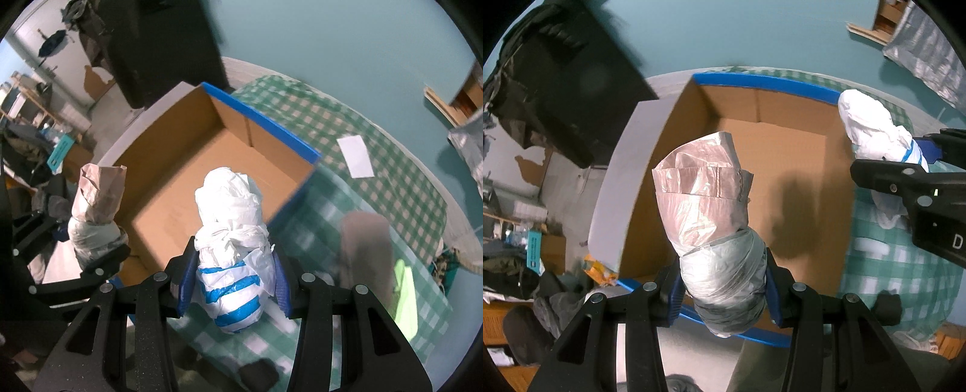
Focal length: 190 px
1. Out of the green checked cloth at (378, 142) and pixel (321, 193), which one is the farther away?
the green checked cloth at (378, 142)
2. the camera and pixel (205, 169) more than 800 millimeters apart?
no
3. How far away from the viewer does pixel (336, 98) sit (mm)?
638 millimeters
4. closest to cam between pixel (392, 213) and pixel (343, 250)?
pixel (343, 250)
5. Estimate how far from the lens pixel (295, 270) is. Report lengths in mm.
81 millimeters
